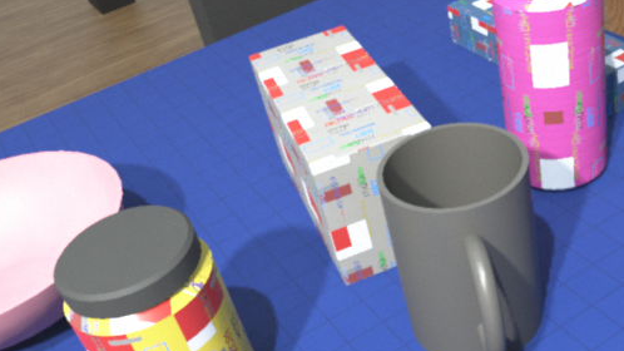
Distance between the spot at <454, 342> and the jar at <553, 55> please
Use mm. Approx. 174 mm.
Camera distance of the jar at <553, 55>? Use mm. Approx. 450 mm.
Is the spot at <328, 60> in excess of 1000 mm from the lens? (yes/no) No.
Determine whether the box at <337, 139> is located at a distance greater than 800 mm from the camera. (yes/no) No.
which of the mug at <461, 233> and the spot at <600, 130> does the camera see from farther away The spot at <600, 130>.
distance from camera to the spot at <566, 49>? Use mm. Approx. 447 mm.
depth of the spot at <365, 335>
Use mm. Approx. 449 mm.
